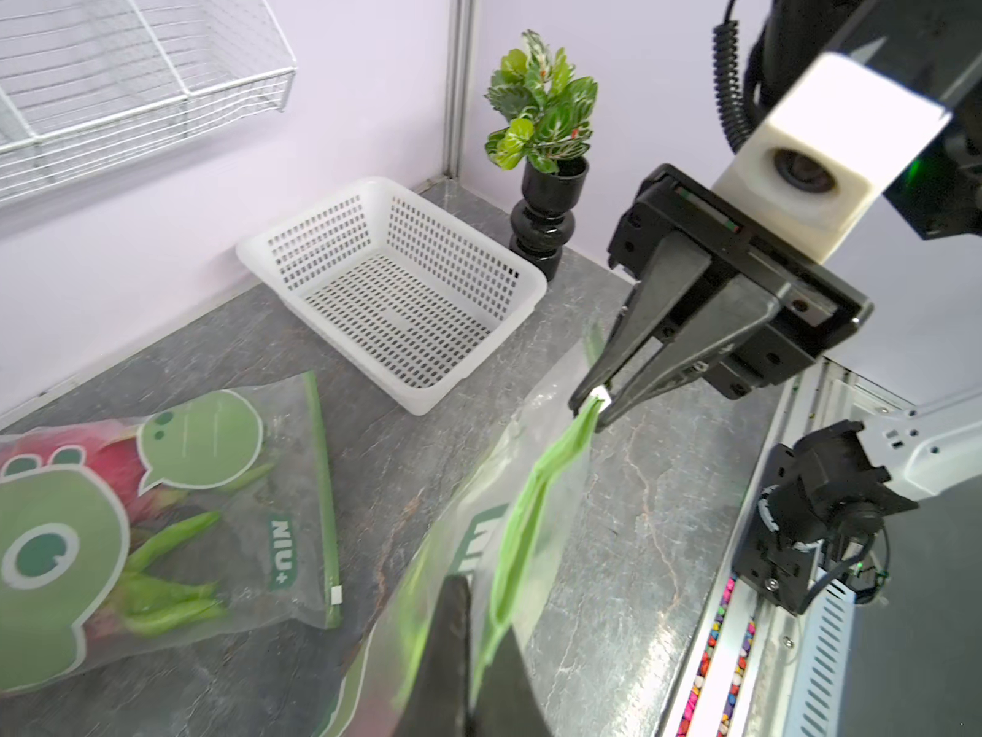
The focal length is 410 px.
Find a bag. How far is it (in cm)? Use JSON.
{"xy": [112, 538], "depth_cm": 34.2}
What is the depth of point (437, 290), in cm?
66.4
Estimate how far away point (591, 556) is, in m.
0.454
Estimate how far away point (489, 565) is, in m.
0.083
